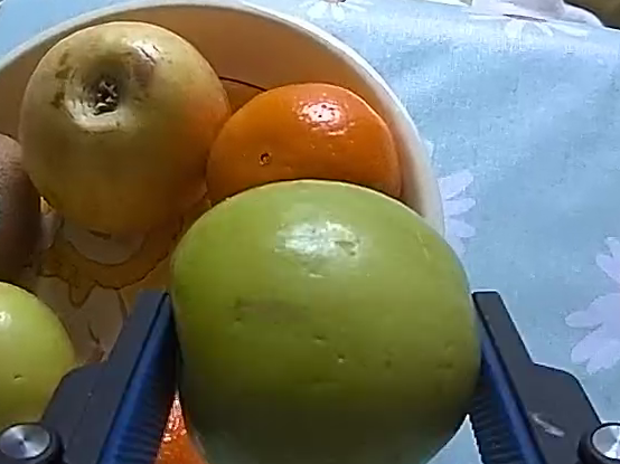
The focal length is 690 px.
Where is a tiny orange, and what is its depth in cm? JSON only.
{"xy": [290, 133], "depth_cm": 19.5}
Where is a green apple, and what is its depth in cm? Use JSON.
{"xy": [327, 334], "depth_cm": 8.7}
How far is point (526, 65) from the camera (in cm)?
26.7
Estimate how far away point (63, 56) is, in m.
0.205
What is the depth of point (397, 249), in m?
0.096
